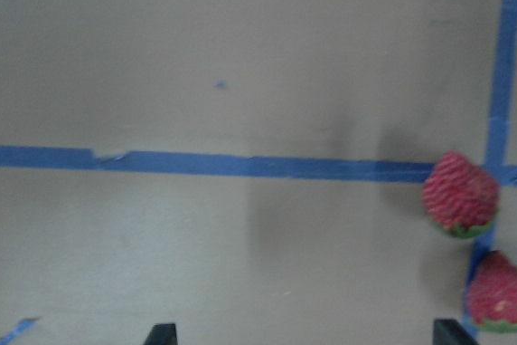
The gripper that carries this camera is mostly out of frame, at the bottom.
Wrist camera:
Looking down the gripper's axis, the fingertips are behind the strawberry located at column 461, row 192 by 20 mm.
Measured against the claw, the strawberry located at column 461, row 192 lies right.
